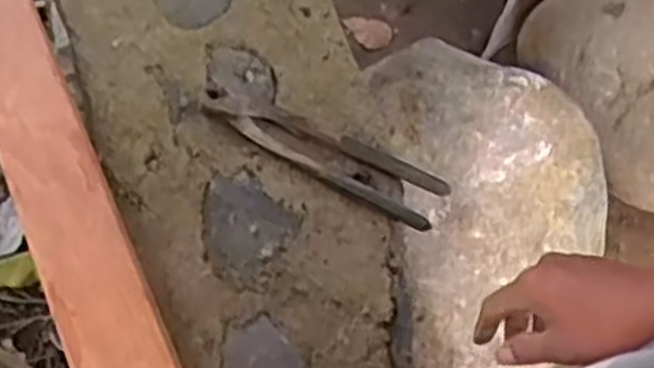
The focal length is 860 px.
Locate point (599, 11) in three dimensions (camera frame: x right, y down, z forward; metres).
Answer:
(0.422, -0.266, 1.314)

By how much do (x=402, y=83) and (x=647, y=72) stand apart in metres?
0.411

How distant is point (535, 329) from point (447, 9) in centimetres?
118.9

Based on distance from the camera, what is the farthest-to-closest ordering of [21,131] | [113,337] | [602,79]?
[602,79] > [21,131] > [113,337]

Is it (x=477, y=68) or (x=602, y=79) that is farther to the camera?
(x=602, y=79)

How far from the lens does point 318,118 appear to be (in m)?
0.734

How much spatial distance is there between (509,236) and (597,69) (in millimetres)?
335

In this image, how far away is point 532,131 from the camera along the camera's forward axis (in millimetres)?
1124

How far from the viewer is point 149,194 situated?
2.323 feet

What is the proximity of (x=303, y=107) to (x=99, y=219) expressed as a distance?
210 mm

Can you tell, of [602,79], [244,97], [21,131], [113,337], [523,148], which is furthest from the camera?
[602,79]

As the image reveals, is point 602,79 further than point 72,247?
Yes

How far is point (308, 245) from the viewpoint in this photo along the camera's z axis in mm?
689

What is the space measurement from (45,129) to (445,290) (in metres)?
0.654

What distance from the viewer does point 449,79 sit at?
1.116 m

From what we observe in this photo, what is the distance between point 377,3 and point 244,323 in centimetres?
119.0

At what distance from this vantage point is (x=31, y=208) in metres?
0.635

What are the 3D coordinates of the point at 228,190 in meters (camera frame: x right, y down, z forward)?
(-0.081, 0.005, 0.708)

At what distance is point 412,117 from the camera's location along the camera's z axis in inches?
43.68

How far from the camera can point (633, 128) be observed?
1.265m

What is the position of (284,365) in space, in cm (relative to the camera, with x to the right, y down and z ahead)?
(-3.2, 13.7, 65.2)

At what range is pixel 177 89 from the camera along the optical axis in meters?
0.742
